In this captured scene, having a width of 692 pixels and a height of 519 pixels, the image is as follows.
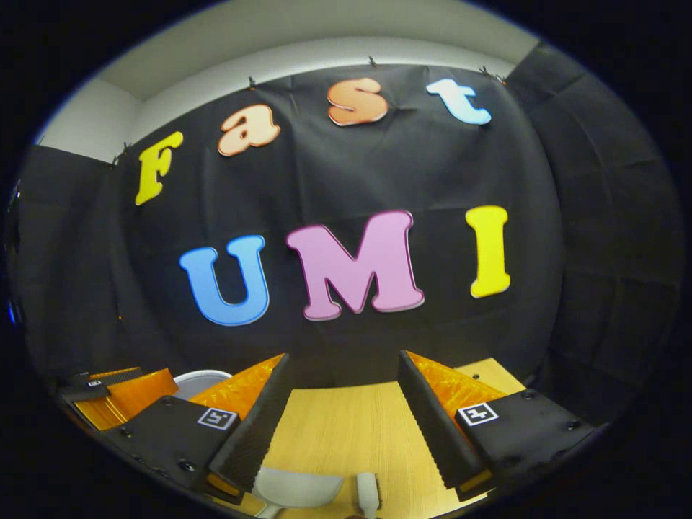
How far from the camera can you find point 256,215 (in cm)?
51.5

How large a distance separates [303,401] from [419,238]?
58.1 centimetres

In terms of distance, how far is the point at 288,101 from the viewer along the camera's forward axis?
49.4cm

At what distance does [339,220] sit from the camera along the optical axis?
0.49 metres

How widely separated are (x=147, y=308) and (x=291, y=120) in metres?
0.81

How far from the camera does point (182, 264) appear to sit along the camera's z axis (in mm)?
539

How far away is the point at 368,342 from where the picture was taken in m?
0.53

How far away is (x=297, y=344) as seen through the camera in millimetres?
540

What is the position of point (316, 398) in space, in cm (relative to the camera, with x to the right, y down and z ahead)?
(-8.2, 44.7, 54.1)

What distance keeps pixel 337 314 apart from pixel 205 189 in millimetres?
522

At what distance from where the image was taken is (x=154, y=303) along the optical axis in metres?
0.56

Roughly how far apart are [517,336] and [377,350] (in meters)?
0.45

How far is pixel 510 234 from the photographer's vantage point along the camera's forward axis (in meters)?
0.48

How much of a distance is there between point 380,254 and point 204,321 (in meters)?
0.53

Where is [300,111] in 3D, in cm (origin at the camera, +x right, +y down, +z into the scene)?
(-11.8, -45.5, 49.2)

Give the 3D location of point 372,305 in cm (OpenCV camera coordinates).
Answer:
(6.1, 12.1, 51.6)

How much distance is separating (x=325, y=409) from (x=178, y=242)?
674mm

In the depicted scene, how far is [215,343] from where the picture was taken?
554 millimetres
